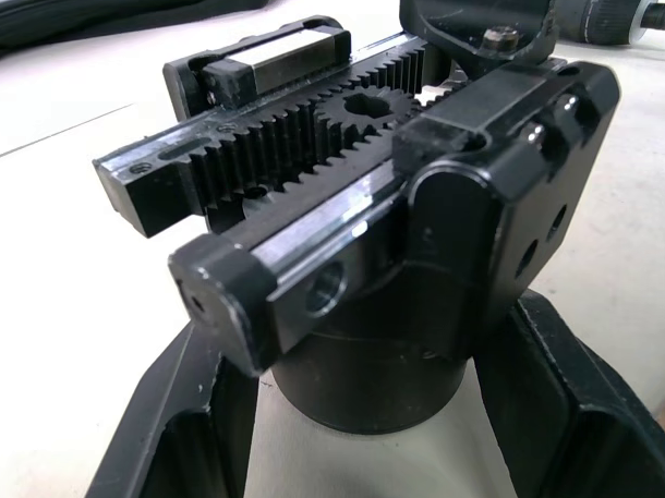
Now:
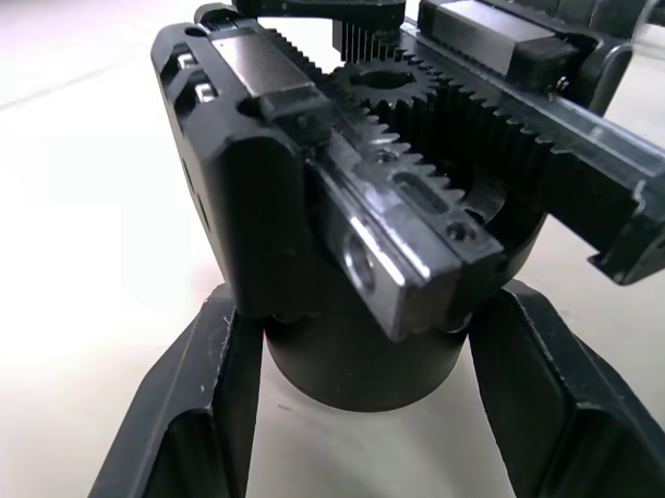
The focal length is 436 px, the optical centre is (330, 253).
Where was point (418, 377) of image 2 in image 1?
on the gripper
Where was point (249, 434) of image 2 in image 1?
on the gripper
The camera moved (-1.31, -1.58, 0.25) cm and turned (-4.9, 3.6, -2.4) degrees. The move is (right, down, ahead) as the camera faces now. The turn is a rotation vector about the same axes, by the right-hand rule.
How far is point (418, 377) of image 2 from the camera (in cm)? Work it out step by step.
Match in image 1: it moves with the camera, so can't triangulate
Depth ≈ 9.0 cm
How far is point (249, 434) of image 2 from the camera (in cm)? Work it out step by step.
Match in image 1: it moves with the camera, so can't triangulate
Depth ≈ 7.5 cm
